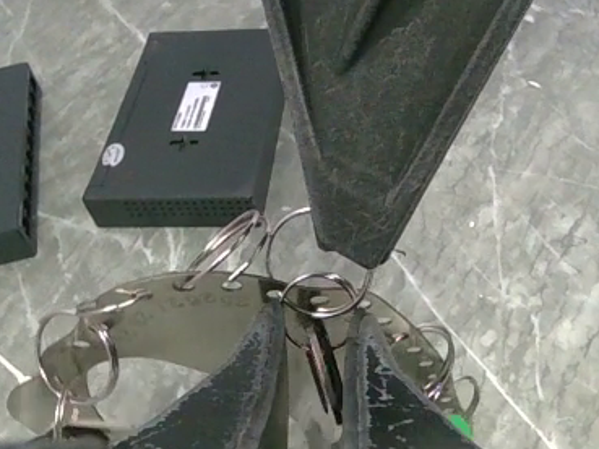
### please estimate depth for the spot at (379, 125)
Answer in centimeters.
Approximately 12.7 centimeters.

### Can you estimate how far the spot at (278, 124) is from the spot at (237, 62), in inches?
Approximately 2.1 inches.

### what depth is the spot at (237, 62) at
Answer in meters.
Approximately 0.471 meters.

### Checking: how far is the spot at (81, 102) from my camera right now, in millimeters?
Approximately 506 millimeters.

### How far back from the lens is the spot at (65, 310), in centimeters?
Approximately 38.7 centimeters.

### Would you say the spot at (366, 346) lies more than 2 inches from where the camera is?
Yes.

